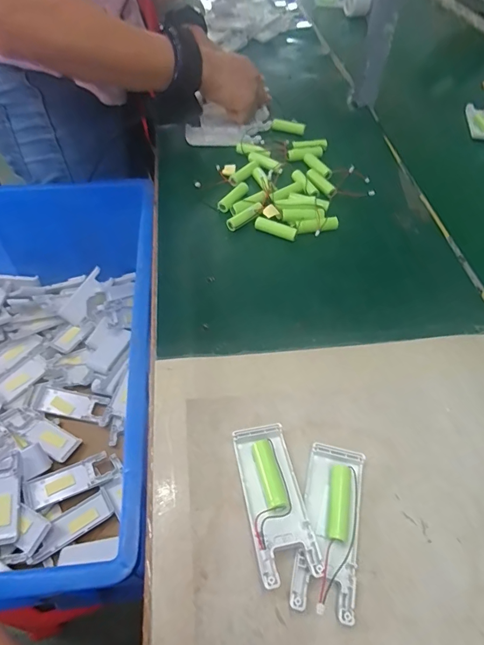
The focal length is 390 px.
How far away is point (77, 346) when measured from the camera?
66.6 cm

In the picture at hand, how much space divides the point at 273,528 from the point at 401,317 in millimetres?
235

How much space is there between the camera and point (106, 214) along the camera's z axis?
2.099 feet

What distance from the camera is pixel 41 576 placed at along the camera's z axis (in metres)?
0.278

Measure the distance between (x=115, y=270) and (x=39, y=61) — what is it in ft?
1.096

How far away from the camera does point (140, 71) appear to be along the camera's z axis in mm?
465

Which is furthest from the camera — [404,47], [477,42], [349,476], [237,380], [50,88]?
[404,47]

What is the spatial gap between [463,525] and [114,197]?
59.8 cm

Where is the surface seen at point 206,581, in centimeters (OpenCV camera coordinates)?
(-2.3, 16.5, 24.3)

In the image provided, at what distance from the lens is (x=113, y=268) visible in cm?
71.2

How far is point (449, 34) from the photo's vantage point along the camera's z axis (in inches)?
70.34

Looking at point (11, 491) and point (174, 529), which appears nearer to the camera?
point (174, 529)

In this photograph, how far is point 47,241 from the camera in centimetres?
67.4

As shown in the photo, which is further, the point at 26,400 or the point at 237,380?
the point at 26,400

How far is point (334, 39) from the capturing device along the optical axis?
109.3cm

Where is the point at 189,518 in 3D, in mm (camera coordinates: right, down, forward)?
(-36, 135, 263)

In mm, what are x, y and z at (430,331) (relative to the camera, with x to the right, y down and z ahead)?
(180, 9, 373)

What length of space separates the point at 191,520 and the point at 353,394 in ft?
0.534

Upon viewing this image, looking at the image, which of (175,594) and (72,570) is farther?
(72,570)

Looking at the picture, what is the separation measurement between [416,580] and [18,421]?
21.38 inches

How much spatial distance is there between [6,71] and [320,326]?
54.8cm

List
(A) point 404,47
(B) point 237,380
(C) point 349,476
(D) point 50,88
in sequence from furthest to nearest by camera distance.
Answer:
(A) point 404,47 → (D) point 50,88 → (B) point 237,380 → (C) point 349,476

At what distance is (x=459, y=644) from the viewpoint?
0.228 m
